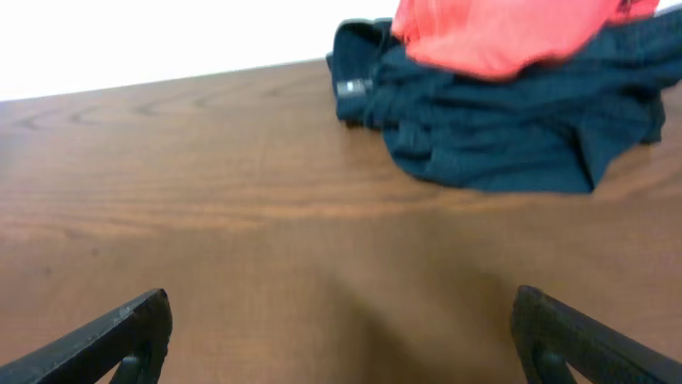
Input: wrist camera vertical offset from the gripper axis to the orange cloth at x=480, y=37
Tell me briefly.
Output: Target offset 6.8 centimetres up.
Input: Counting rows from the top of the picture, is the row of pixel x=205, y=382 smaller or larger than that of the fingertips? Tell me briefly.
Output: The row number is larger for pixel x=205, y=382.
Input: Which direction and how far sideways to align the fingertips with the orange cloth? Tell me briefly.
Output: About 11.1 centimetres to the right.
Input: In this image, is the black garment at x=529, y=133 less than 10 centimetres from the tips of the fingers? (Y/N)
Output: N
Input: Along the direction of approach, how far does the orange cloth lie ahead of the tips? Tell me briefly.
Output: The orange cloth is 22.6 centimetres ahead.
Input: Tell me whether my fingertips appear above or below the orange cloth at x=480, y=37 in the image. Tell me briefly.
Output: In the image, the fingertips are below the orange cloth at x=480, y=37.
